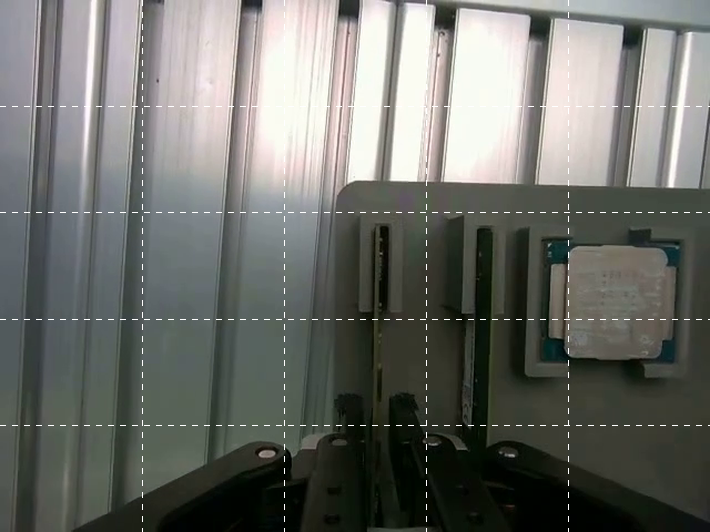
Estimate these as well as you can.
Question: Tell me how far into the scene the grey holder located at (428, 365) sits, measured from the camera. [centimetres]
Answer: 17.6

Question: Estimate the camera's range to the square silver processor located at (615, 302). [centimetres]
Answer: 16.4

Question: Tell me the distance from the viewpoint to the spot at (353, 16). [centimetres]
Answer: 18.2

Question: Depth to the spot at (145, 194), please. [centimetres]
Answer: 18.0

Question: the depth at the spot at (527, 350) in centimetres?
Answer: 16.7

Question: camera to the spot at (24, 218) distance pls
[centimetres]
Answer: 17.9

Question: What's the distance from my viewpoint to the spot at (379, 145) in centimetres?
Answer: 18.1

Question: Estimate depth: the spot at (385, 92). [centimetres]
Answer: 18.1

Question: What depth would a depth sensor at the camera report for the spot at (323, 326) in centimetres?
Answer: 18.3

